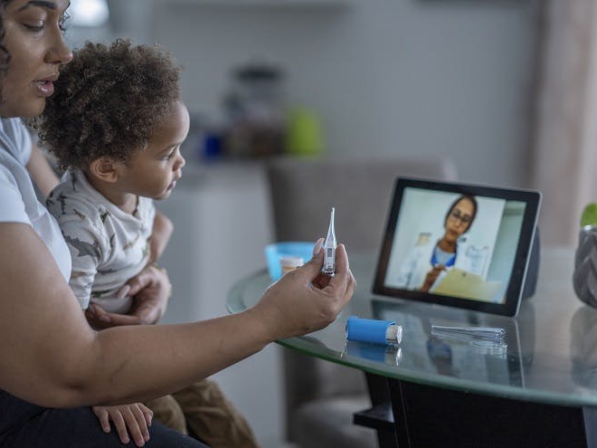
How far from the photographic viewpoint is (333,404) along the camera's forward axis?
6.66 feet

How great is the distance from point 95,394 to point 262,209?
2125 mm

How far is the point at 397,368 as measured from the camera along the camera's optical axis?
1107mm

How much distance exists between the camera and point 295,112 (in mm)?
3275

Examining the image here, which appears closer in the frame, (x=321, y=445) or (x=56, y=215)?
(x=56, y=215)

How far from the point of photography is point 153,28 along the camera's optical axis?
3252 mm

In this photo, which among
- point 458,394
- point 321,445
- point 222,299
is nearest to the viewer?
point 458,394

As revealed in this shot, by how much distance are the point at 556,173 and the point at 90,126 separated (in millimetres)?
1864

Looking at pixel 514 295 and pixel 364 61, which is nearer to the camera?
pixel 514 295

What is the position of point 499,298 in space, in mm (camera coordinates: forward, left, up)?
(1375, -302, -111)

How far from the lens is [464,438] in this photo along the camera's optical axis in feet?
4.14

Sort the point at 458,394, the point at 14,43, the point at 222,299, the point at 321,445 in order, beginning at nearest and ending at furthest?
1. the point at 14,43
2. the point at 458,394
3. the point at 321,445
4. the point at 222,299

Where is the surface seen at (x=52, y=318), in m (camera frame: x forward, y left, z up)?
(0.98, 0.26, -0.10)

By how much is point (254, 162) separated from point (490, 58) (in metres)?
0.86

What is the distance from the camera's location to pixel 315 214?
2172mm

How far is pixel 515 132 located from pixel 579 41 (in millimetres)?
428

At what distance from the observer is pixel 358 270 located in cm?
168

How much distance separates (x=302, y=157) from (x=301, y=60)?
391 millimetres

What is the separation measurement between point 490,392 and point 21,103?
655mm

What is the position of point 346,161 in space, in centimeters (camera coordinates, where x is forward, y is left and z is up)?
(225, -12, 15)

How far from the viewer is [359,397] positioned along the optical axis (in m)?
2.09

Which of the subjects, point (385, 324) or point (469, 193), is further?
point (469, 193)

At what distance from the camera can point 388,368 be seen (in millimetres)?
1110
